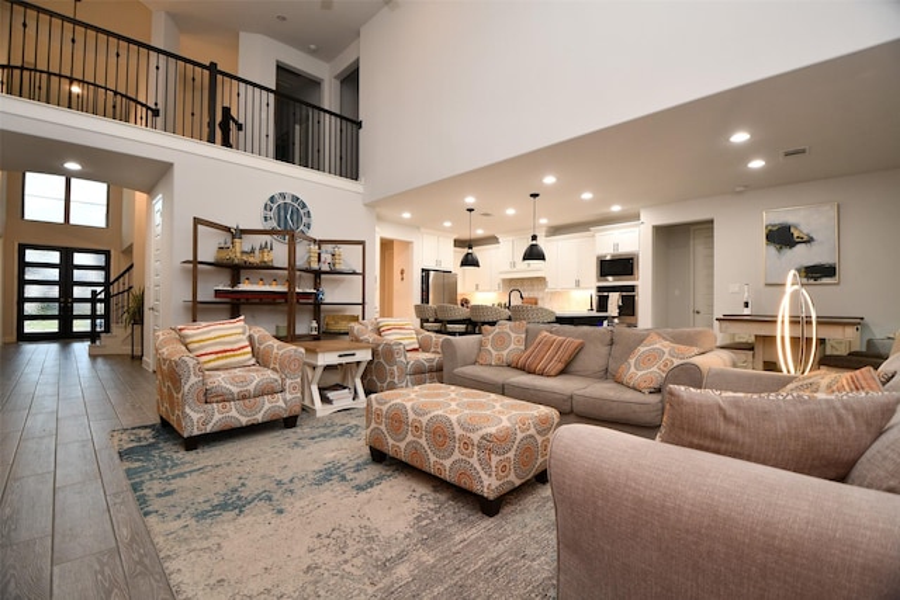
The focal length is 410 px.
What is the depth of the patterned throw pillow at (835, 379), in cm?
123.9
